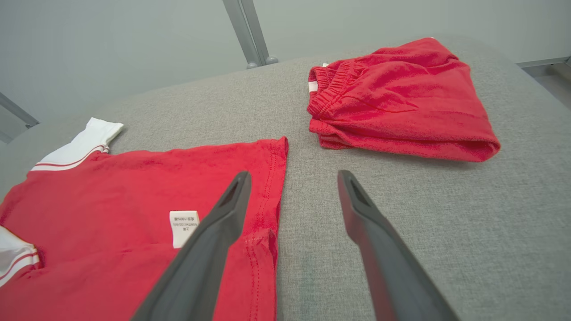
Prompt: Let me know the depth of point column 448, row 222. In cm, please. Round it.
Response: Maybe 16 cm.

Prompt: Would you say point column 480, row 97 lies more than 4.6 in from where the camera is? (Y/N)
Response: Y

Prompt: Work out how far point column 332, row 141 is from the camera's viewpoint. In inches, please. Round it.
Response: Point column 332, row 141 sits about 9 in away.

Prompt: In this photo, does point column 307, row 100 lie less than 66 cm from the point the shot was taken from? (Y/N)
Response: Y

